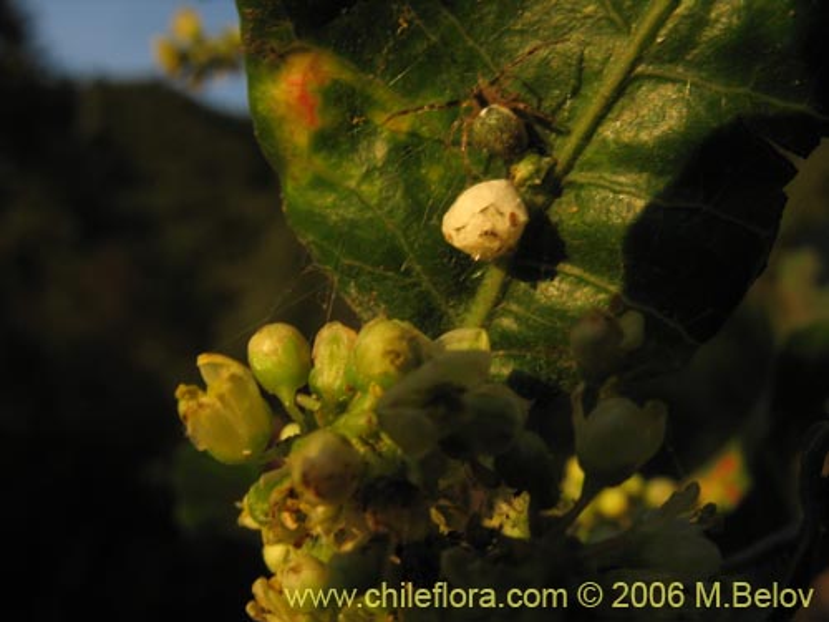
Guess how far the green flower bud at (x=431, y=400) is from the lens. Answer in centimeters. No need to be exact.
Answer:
8 cm
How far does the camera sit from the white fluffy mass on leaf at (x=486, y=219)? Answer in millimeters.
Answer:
90 mm
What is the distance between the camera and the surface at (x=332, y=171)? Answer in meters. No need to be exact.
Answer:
0.09 m
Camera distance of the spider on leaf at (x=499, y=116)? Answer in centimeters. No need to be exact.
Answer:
9 cm
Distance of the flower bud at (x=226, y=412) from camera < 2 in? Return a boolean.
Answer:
False
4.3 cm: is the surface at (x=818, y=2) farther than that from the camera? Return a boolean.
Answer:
True
